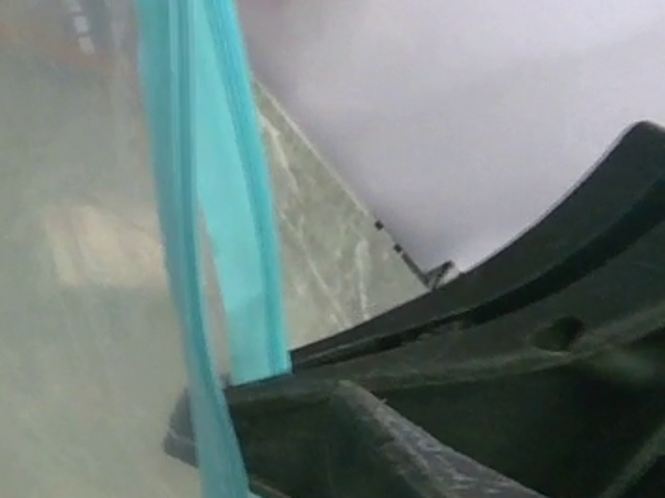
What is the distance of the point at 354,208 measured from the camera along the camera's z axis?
776 millimetres

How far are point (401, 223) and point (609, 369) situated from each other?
68.6 cm

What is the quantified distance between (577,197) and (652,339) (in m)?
0.038

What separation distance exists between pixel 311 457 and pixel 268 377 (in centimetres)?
1.9

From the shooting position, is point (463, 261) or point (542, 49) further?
point (463, 261)

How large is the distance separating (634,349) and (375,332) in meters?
0.048

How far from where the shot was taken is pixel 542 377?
0.161 metres

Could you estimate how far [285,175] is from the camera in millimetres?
722

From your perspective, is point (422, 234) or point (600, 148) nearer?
point (600, 148)

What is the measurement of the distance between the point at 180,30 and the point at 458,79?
2.104 ft

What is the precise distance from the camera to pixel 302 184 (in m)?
0.735

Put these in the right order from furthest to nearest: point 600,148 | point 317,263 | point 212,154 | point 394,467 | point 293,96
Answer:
point 293,96
point 600,148
point 317,263
point 212,154
point 394,467

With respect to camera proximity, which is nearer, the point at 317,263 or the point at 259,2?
the point at 317,263

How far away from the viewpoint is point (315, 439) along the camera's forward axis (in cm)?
16.6

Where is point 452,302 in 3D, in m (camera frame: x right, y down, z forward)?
(0.024, 0.011, 0.177)

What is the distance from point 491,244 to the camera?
0.819 meters

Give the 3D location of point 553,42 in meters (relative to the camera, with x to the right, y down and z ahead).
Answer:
(0.176, -0.168, 0.717)

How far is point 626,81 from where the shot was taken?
0.713 meters

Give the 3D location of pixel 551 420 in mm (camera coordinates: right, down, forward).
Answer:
(42, 34, 166)

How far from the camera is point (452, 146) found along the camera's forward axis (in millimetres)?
787

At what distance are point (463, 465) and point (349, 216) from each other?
66.1cm

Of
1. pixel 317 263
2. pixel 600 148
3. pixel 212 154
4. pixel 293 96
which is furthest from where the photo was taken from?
pixel 293 96

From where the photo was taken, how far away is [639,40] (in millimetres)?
695
